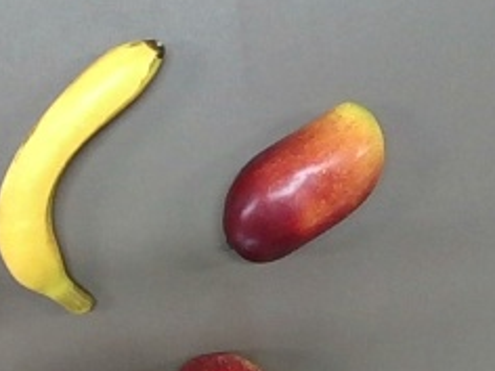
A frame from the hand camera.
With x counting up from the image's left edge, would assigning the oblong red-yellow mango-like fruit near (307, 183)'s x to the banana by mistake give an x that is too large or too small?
too large
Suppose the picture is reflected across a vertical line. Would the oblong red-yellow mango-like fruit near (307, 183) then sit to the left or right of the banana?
left
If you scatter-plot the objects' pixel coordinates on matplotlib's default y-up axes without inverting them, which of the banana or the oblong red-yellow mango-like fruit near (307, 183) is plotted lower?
the banana
